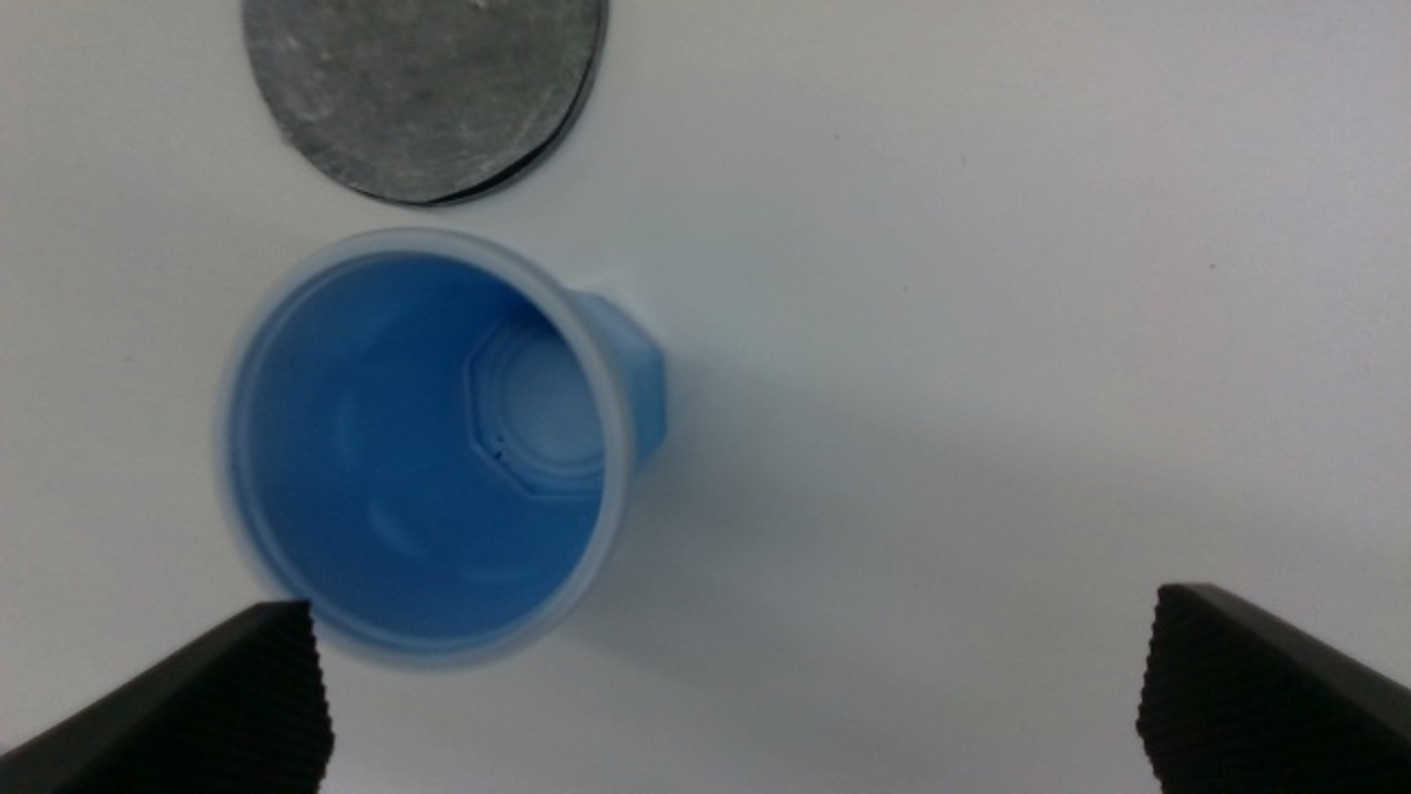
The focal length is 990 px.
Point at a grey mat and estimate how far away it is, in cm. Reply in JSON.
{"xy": [424, 95], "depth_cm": 23.2}
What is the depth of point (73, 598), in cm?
26.8
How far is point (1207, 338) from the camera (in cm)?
20.8
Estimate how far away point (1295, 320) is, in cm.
20.5
